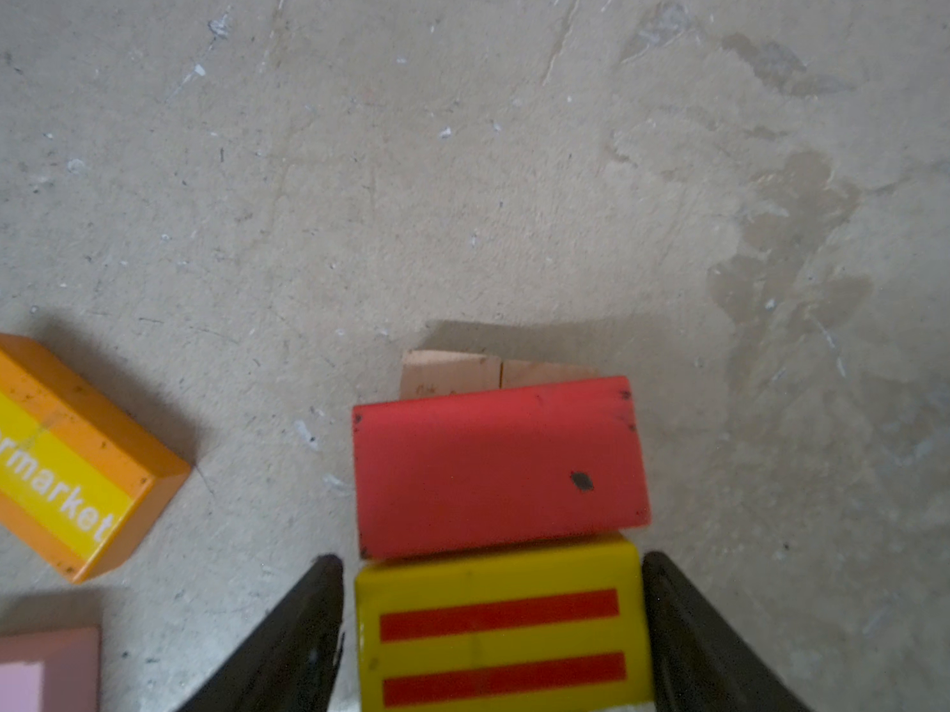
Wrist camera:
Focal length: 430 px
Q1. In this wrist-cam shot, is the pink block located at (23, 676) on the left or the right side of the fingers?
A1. With respect to the fingers, the pink block located at (23, 676) is located on the left.

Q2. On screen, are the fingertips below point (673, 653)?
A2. No.

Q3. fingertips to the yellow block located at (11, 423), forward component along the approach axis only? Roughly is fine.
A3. The gripper's remaining advance to be level with the yellow block located at (11, 423) is 23mm.

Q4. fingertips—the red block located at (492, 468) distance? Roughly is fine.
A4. The straight-line distance between the gripper tips and the red block located at (492, 468) is 25mm.

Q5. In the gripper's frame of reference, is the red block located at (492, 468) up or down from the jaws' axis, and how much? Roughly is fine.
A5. The TCP, moving up or down in the gripper's own frame to center on the red block located at (492, 468), needs to go 24mm up.

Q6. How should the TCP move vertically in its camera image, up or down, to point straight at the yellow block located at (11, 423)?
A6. As shown by the wrist cam, the gripper reaches the yellow block located at (11, 423) in aim by moving up.

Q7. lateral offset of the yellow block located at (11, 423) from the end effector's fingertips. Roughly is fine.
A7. Centering the tool tip on the yellow block located at (11, 423) calls for a sideways translation of 113mm left.

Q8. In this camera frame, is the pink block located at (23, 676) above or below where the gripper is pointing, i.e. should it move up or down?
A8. In the gripper's camera frame, the direction toward the pink block located at (23, 676) is down.

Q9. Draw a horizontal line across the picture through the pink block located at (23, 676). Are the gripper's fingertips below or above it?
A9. In the picture, the gripper's fingertips are above the pink block located at (23, 676).

